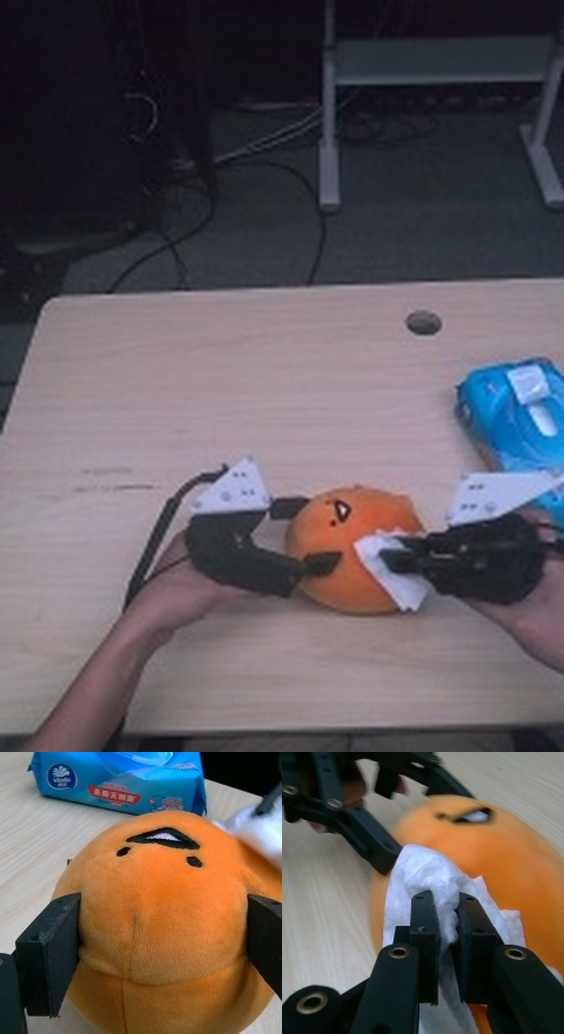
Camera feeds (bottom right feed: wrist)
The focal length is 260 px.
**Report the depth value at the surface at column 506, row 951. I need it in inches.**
2.7 inches

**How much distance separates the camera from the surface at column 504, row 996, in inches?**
2.5 inches

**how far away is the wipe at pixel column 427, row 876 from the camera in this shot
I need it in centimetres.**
9.8 centimetres

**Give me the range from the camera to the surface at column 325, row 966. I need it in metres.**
0.199 metres

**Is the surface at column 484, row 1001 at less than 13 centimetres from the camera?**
Yep

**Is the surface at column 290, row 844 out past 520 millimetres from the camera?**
Nope

